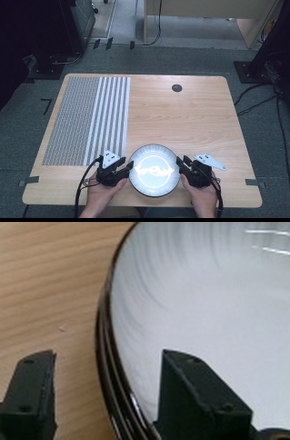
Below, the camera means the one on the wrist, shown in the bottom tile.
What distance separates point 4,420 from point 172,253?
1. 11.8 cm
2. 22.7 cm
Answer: 1
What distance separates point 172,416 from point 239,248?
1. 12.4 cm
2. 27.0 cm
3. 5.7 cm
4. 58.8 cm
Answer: 1
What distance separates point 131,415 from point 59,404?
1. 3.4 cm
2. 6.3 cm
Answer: 2
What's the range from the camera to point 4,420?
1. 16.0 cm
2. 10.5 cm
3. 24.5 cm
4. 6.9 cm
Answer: 4
